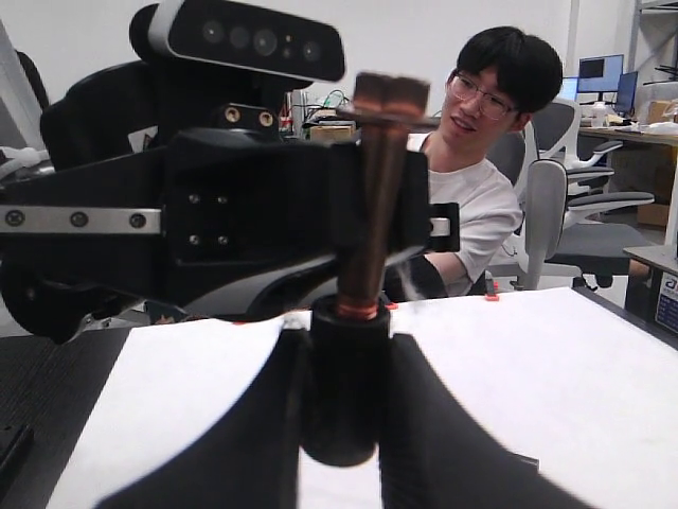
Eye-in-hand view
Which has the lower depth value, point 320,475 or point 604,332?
point 320,475

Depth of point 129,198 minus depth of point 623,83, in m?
-3.82 meters

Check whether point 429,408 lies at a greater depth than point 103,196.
no

